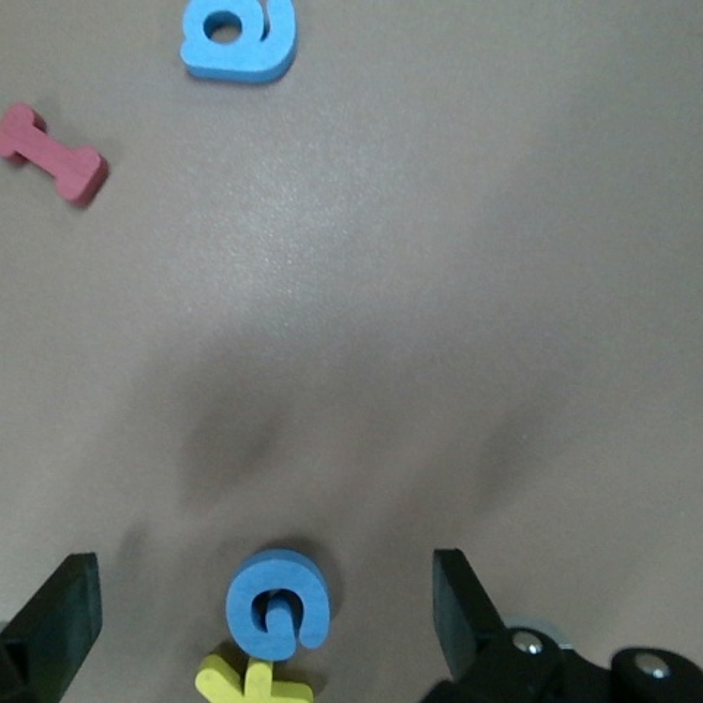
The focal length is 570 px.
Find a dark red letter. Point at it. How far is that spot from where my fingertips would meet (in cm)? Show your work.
Where the fingertips would meet: pixel (267, 560), depth ~ 16.4 cm
Dark red letter: pixel (49, 151), depth ~ 16.3 cm
Forward = object depth - fingertip depth = 16.3 - 16.4 = -0.1 cm
Right of the fingertips ~ -6.3 cm
Down from the fingertips ~ -11.8 cm
Distance = sqrt(forward**2 + right**2 + down**2) = sqrt((-0.1)**2 + (-6.3)**2 + (-11.8)**2) = 13.4 cm
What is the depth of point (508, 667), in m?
0.097
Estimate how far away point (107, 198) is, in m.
0.170
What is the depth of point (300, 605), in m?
0.173
